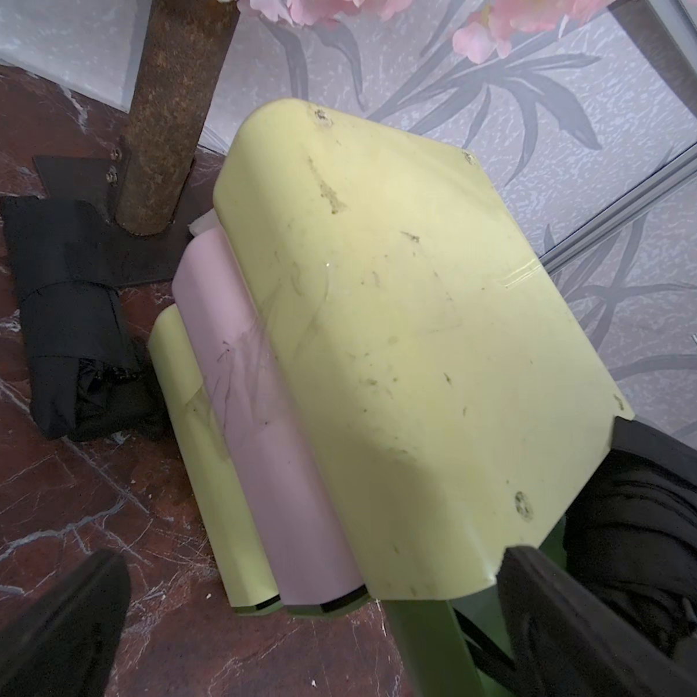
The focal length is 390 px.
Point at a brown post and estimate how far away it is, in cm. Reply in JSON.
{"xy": [189, 35], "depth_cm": 24.3}
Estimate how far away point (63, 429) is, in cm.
23.8
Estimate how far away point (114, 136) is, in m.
0.42
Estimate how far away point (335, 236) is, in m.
0.15
